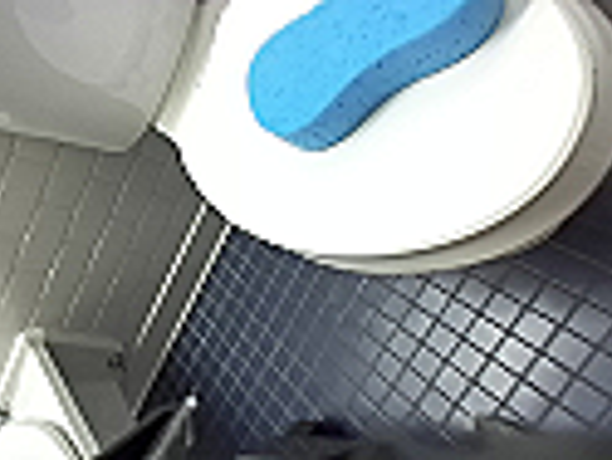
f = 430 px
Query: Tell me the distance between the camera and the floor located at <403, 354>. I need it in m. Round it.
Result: 0.83 m
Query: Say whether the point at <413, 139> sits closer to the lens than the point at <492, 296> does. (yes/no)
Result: yes
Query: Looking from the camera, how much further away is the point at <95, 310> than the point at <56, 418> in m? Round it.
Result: 0.23 m
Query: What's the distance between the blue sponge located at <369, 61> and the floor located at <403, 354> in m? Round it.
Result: 0.61 m
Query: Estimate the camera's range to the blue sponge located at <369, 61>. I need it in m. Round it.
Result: 0.37 m
